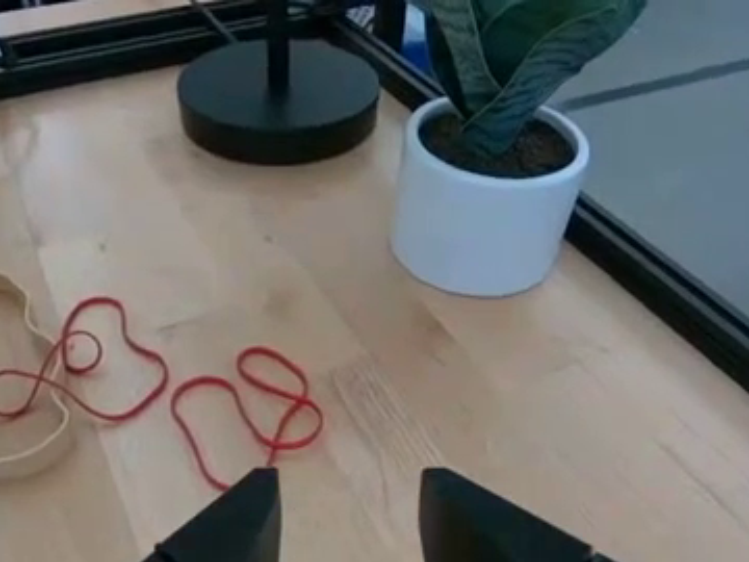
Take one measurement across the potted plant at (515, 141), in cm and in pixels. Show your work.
True span: about 9.4 cm
Opposite edges: (408, 125), (587, 152)
Span in the image = sqrt((587 - 408)^2 + (152 - 125)^2) = 181 px
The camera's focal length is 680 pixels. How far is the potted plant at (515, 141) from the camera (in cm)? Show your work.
Distance = focal length * true span / span in the image = 680 * 9.4 / 181 = 35.3 cm
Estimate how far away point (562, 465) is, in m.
0.30
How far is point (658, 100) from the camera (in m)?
2.29
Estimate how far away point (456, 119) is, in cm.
37.1
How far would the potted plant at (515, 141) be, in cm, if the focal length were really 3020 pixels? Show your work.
Distance = focal length * true span / span in the image = 3020 * 9.4 / 181 = 156.8 cm
